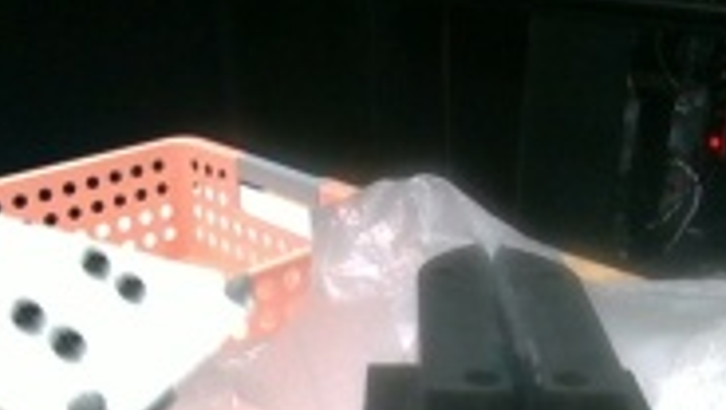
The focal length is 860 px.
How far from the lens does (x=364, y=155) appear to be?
160.9 cm

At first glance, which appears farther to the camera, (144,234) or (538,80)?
(538,80)

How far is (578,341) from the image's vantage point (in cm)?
8.6

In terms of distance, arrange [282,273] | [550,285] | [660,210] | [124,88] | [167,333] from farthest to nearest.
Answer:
[660,210]
[124,88]
[282,273]
[167,333]
[550,285]

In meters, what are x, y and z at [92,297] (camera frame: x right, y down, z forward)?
(-0.041, 0.014, 0.133)

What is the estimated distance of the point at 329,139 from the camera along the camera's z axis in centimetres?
165.7

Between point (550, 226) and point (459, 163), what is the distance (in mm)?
212

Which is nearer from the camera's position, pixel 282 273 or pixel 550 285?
pixel 550 285

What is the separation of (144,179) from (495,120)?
1069 millimetres

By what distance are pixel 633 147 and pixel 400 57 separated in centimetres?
63.3

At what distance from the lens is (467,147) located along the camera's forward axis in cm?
161.8

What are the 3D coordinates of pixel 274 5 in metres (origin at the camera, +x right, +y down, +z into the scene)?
(-0.153, -0.349, 1.581)

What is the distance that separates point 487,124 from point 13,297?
147.6 centimetres

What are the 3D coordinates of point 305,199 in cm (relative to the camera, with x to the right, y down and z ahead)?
(-3.1, -0.2, 49.1)

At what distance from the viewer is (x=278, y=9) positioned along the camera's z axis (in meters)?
1.587

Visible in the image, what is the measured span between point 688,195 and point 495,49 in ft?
2.422

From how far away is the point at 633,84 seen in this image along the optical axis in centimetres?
188.1

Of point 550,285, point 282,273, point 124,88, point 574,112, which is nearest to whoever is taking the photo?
point 550,285

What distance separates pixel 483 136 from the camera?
1.584m

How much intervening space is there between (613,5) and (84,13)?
0.747 meters

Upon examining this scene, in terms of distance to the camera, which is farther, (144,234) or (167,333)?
(144,234)

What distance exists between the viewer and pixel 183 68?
144.0 cm

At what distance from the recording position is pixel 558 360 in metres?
0.082
